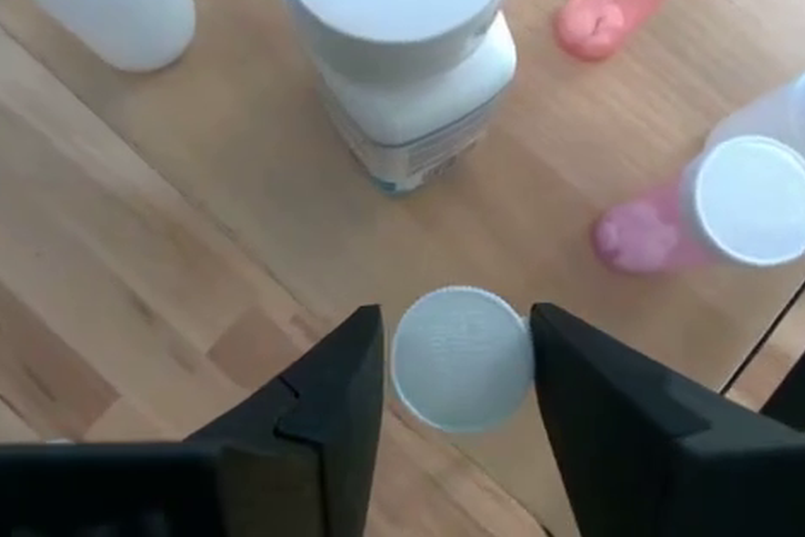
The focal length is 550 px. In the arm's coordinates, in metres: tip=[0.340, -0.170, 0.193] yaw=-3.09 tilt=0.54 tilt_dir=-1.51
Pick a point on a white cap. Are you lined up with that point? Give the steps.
White cap: at (453, 358)
Going straight down, the gripper lands at: (466, 326)
Gap right in the picture ≈ -0.002 m
Gap up in the picture ≈ -0.006 m
Picture right, in the arm's axes = (cos(yaw), sin(yaw)) = (cos(-3.09), sin(-3.09)) = (-0.999, -0.052)
Picture up, in the arm's axes = (-sin(yaw), cos(yaw)) = (0.052, -0.999)
Move = gap right × picture right + gap up × picture up = -0.002 × (-0.999, -0.052) + (-0.006) × (0.052, -0.999) = (0.002, 0.006) m
Target = tip + move = (0.340, -0.170) + (0.002, 0.006) = (0.342, -0.164) m
Length of the move = √(0.002² + 0.006²) = 0.006 m
Lined up (within 0.02 m)? 0.006 < 0.02, so yes
